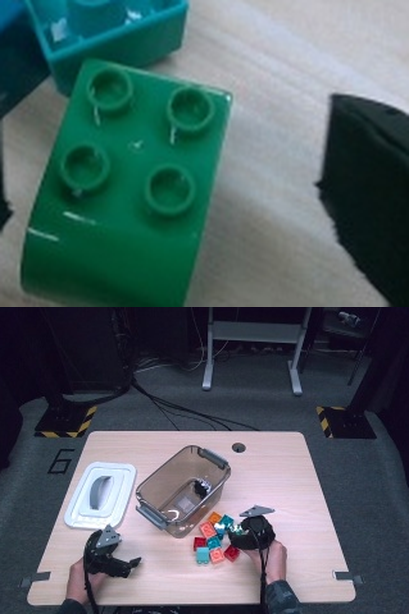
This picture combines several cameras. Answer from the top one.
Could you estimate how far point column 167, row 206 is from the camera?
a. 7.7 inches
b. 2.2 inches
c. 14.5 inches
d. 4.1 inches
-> d.
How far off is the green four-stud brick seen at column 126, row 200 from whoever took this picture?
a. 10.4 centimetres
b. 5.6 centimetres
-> a.
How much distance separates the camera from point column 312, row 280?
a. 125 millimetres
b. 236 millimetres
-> a.
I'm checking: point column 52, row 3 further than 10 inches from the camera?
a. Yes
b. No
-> b.
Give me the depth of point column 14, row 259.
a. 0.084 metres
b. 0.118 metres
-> b.
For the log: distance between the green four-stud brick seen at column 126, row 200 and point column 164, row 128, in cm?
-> 1.6 centimetres
